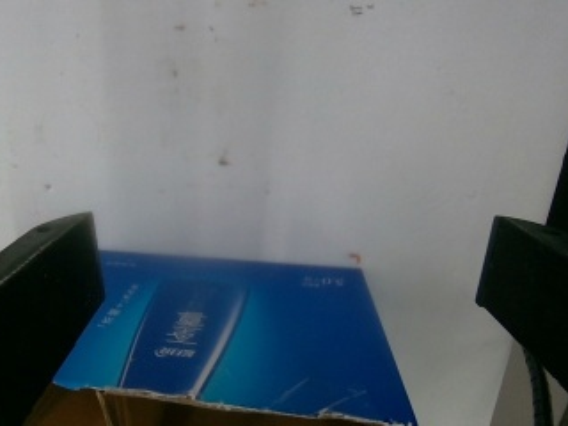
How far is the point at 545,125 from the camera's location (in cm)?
29.7

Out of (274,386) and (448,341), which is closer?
(274,386)

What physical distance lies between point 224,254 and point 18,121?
20.3cm

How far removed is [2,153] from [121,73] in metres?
0.129

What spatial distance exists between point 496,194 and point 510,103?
2.68 inches

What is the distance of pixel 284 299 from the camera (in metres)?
0.274

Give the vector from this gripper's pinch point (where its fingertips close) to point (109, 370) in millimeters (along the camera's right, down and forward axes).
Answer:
(-90, 74, 78)

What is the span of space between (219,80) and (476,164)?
20.6 centimetres

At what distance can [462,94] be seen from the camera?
290 millimetres

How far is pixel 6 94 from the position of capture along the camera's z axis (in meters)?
0.290

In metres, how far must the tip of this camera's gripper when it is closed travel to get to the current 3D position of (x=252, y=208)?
0.207

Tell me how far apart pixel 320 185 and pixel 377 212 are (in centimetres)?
5.1

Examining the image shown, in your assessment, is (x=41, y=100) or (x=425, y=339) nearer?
(x=41, y=100)

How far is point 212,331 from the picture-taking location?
0.755ft

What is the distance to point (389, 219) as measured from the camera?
1.054 feet

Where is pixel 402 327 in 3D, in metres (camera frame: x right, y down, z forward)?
(0.104, 0.102, 0.354)

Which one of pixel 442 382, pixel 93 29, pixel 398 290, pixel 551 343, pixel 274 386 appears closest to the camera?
pixel 551 343

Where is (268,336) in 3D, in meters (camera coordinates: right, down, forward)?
(-0.010, 0.074, 0.230)

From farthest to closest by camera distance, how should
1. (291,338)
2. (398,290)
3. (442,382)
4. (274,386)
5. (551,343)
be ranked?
(442,382), (398,290), (291,338), (274,386), (551,343)

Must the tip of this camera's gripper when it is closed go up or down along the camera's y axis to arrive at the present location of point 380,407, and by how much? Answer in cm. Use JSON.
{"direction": "down", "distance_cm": 8.5}

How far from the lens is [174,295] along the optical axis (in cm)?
26.7

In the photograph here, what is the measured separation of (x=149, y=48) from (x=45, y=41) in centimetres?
8.2

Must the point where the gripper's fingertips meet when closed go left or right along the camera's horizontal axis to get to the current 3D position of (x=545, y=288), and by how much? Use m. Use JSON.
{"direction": "right", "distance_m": 0.051}

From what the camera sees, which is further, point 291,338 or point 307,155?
point 307,155

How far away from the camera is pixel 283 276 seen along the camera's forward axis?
308 millimetres

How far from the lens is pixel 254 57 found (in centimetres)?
28.2

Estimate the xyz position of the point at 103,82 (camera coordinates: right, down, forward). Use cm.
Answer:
(-14.0, -10.1, 28.7)
